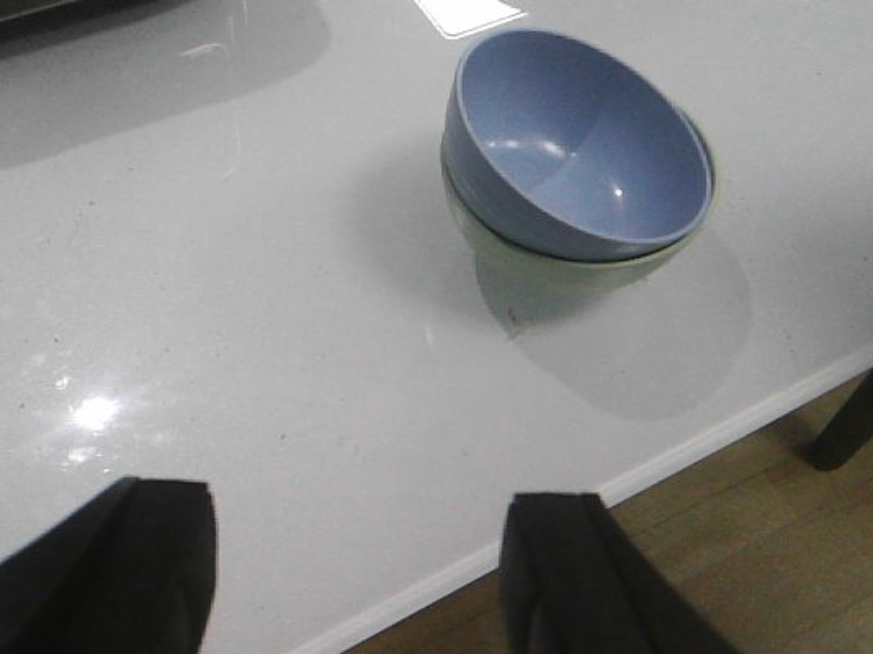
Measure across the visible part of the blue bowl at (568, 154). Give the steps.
True span ~ 13.3 cm
Edges: (449, 109), (709, 196)
Span in the image = sqrt((709 - 449)**2 + (196 - 109)**2) = 274 px
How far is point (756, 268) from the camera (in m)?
0.429
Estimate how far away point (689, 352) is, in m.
0.401
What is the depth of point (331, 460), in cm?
37.1
